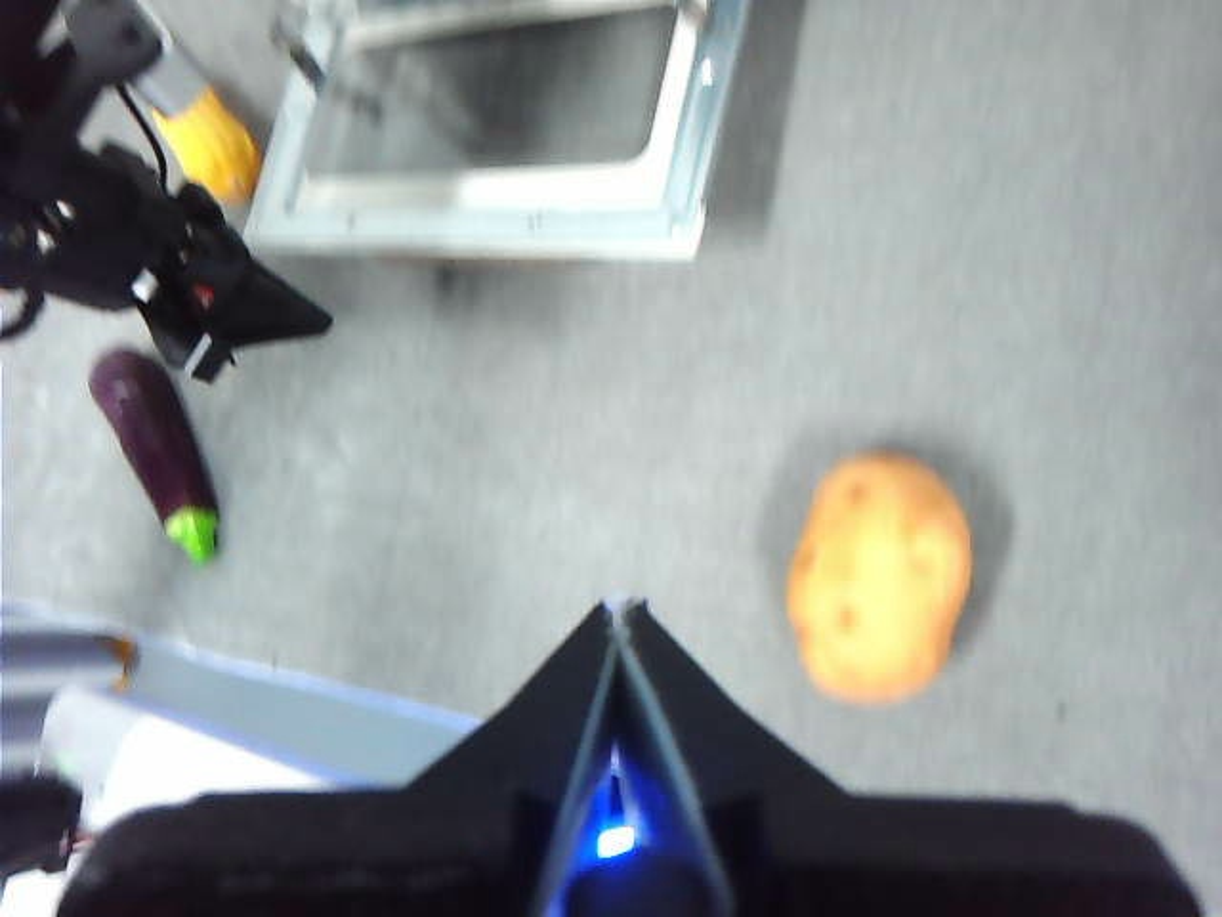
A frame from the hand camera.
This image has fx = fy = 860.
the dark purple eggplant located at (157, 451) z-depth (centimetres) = 53.8
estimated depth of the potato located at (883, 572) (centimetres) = 31.3
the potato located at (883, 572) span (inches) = 3.8
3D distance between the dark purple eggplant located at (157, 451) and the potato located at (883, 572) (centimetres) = 44.8
